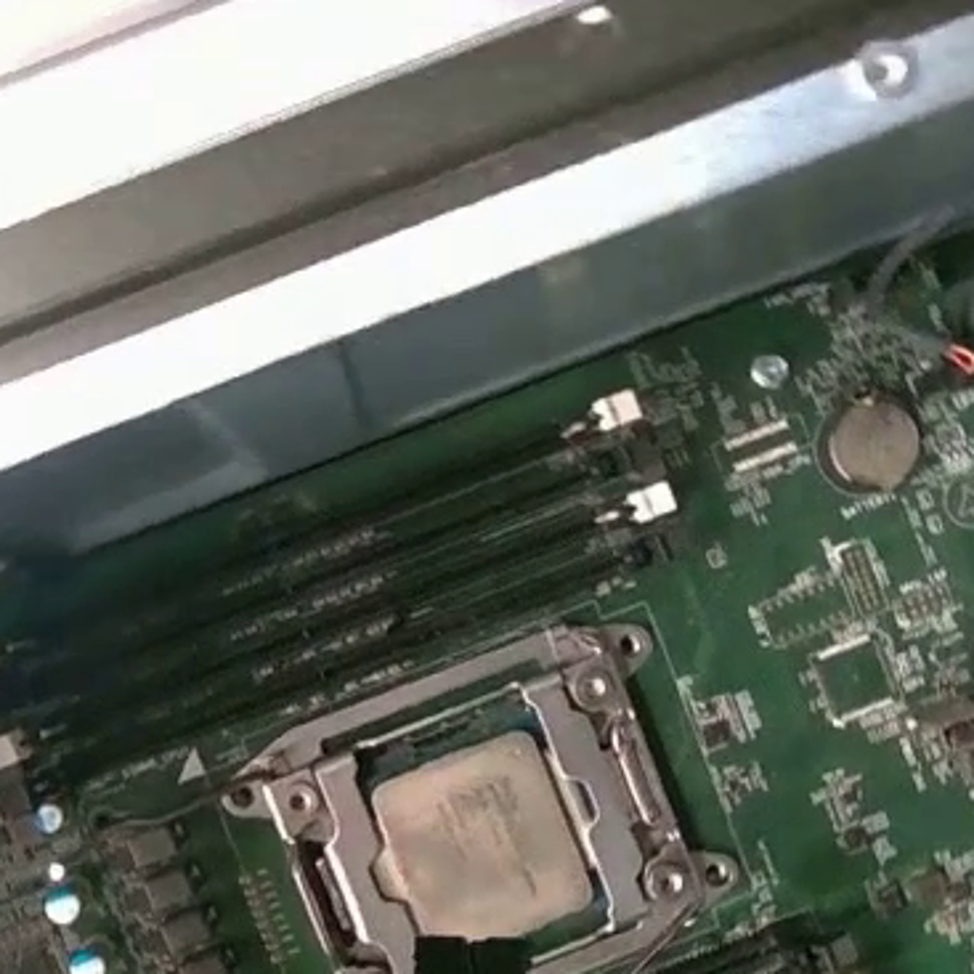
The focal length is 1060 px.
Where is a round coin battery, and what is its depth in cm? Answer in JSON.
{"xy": [866, 439], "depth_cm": 23.2}
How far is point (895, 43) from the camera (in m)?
0.09
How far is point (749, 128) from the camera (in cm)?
8.9
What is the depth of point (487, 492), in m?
0.24
